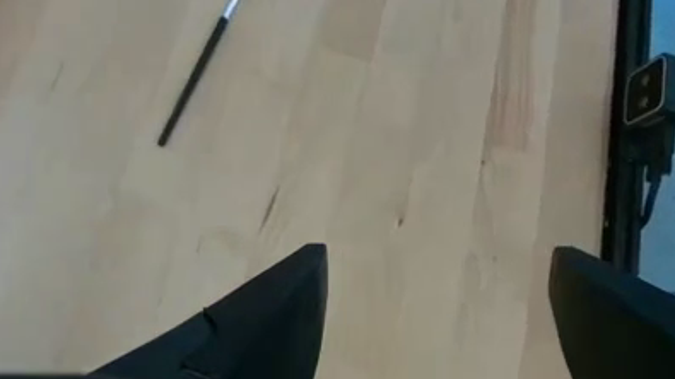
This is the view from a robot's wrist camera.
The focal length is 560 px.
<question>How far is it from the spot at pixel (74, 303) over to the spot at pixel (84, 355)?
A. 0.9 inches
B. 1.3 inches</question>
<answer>B</answer>
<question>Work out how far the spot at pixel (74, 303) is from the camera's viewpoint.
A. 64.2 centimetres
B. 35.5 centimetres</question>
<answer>B</answer>
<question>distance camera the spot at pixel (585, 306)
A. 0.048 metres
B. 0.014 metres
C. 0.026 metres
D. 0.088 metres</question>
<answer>D</answer>
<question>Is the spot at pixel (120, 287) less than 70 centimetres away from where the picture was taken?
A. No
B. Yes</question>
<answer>B</answer>
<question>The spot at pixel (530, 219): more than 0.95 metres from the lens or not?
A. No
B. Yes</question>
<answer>A</answer>
